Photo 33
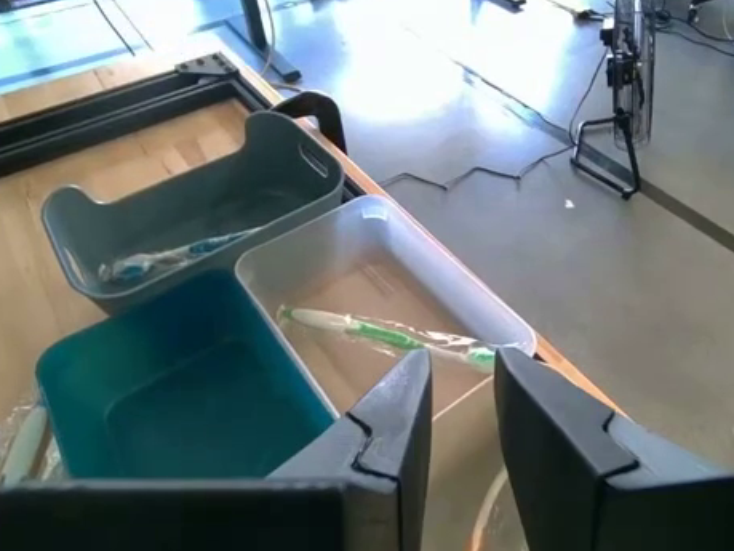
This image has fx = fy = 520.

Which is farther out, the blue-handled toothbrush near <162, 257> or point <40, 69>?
point <40, 69>
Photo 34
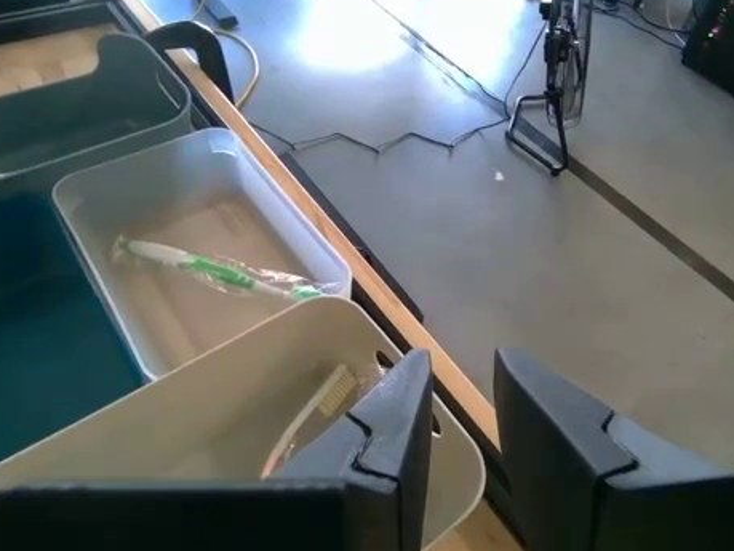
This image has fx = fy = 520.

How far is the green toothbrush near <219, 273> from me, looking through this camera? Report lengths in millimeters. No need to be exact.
373
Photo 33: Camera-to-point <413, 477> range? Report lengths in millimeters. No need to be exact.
67
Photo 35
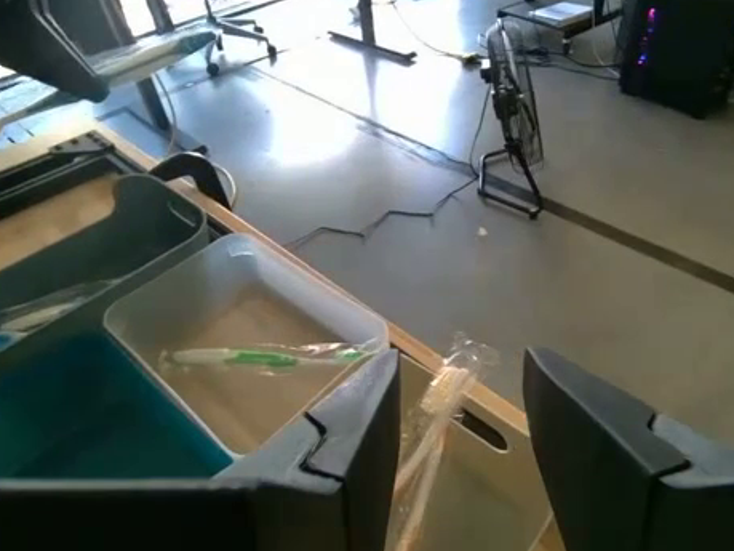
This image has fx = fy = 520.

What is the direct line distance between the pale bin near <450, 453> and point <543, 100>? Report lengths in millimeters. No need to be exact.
2608
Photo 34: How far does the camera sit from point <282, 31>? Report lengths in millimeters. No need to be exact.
2345
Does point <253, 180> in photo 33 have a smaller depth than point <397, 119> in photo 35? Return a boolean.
True
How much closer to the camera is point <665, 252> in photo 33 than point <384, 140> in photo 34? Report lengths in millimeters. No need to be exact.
332
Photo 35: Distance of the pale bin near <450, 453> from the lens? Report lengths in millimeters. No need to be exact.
296
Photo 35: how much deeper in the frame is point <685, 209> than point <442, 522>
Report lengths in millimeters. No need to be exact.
1527
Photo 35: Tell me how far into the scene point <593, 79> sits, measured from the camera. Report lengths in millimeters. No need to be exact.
2690
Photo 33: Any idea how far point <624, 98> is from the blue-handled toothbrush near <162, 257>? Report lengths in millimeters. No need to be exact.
1671
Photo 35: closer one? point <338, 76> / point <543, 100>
point <543, 100>
